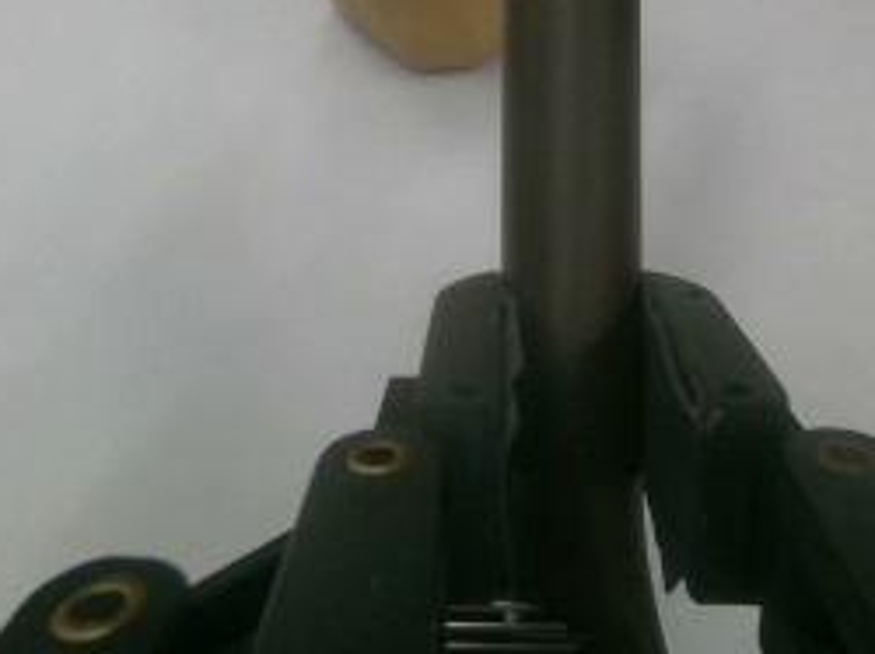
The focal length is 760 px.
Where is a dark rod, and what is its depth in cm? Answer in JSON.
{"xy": [572, 68], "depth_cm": 8.6}
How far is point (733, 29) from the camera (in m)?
0.26
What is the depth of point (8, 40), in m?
0.25
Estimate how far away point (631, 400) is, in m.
0.09
